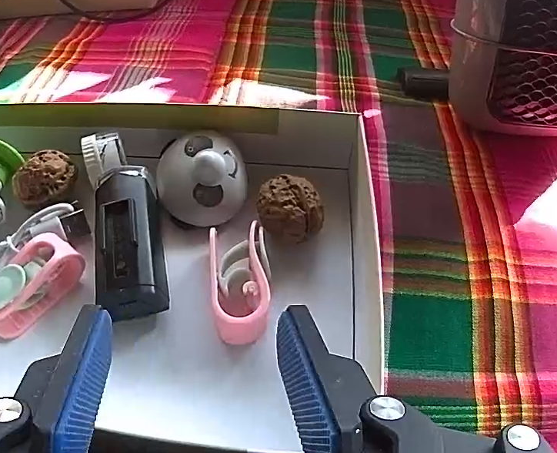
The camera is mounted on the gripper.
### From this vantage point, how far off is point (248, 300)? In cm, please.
That's 17.5 centimeters.

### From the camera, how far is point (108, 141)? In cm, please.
The camera is 20.3 centimeters from point (108, 141).

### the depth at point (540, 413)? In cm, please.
Maybe 16.0 centimeters.

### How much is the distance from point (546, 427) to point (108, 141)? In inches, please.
9.0 inches or so.

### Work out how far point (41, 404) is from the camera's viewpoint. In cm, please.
I'd say 7.5 centimeters.

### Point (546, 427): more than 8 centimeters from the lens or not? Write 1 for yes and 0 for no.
1

